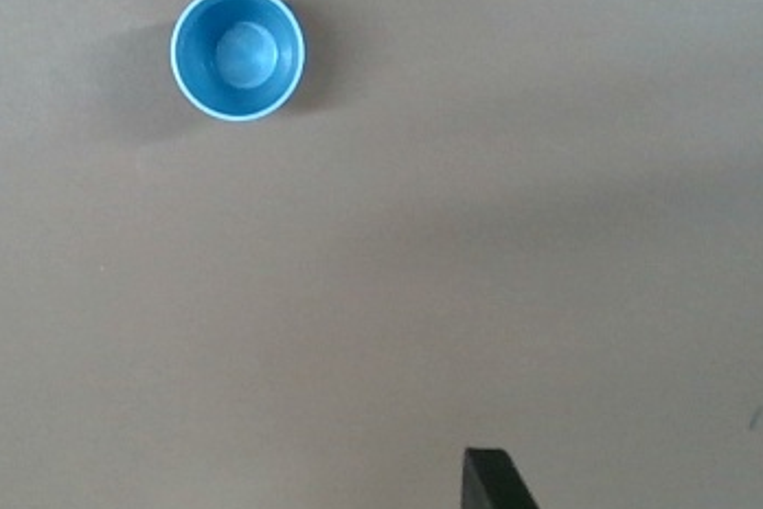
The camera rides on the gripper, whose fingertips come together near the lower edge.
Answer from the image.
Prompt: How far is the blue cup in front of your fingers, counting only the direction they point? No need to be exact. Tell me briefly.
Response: About 417 millimetres.

